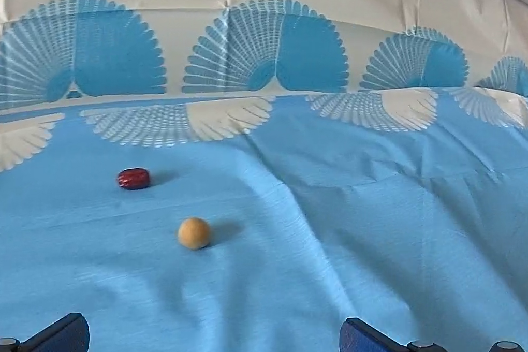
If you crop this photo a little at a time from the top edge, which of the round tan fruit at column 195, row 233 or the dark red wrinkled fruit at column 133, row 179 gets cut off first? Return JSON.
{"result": "the dark red wrinkled fruit"}
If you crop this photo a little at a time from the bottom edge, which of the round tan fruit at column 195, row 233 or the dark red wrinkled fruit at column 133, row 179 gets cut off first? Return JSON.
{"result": "the round tan fruit"}
